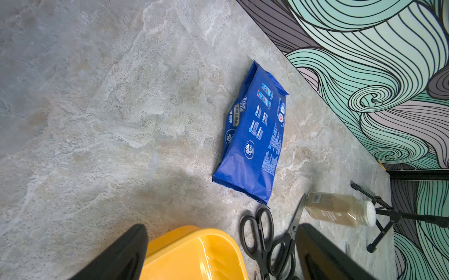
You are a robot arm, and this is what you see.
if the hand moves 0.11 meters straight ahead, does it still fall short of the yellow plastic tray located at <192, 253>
no

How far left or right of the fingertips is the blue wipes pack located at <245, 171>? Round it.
right 0.04 meters

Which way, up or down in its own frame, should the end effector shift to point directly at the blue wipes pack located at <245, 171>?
down

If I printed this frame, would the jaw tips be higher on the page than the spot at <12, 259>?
yes

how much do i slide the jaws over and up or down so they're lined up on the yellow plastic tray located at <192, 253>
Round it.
left 0.04 meters, down 0.12 meters

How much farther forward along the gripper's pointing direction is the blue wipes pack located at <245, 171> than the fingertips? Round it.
0.14 meters

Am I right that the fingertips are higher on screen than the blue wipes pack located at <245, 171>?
no

